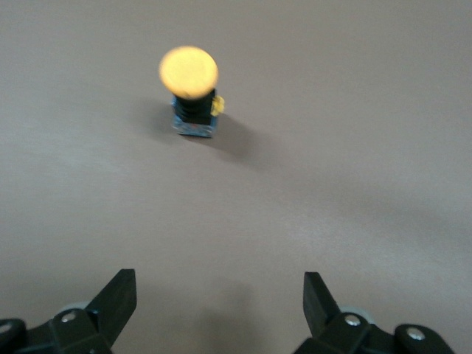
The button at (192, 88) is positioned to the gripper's left.
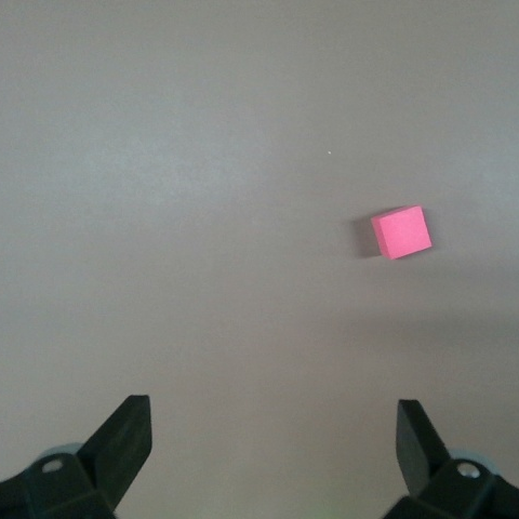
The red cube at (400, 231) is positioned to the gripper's right.
